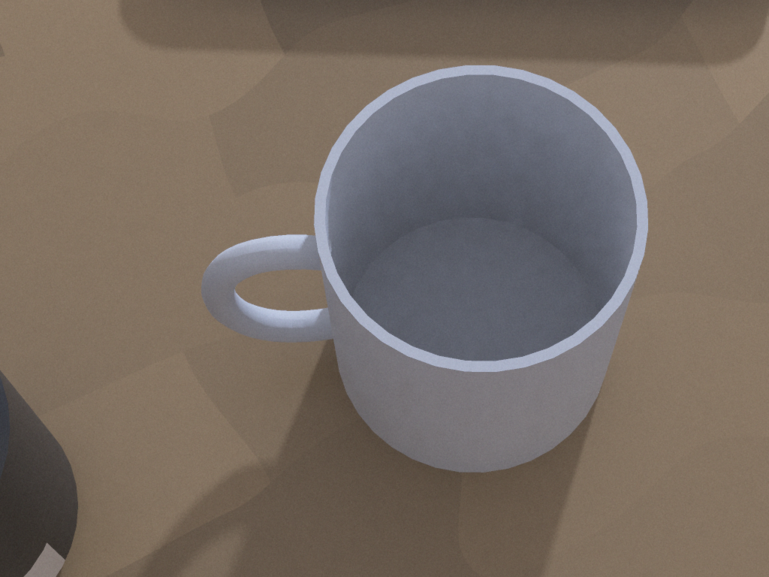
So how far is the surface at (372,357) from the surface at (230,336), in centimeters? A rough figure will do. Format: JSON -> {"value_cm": 10}
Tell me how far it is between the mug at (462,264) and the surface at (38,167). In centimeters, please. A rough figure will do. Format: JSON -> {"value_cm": 15}
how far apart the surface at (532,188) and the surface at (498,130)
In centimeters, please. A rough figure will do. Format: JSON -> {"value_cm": 4}
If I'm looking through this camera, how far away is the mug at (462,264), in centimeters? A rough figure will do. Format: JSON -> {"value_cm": 55}
